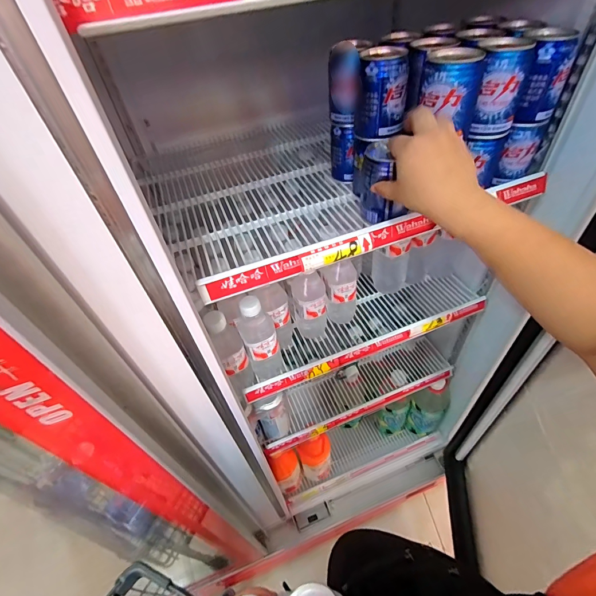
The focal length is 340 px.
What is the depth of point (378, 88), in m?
0.397
